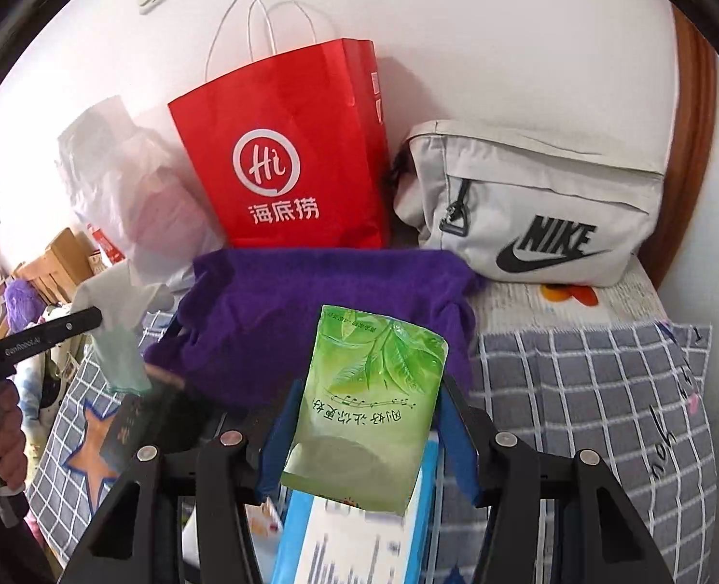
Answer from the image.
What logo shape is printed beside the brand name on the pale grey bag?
A black swoosh
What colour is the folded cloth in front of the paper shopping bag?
Purple
How far away does point (571, 340) sit from the point where this was shot?
25.4 cm
does the camera sit more than 10 cm from the checked cover located at (580, 387)
(yes/no)
Yes
Is the distance from the camera to the sock located at (117, 334) greater than the distance to the spot located at (353, 556)? (yes/no)
Yes
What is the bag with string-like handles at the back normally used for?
It is used for carrying takeaway food or shopping.
Point (383, 344) and the grey Nike pouch located at (532, 209): which one is nearer to the camera?
Point (383, 344)
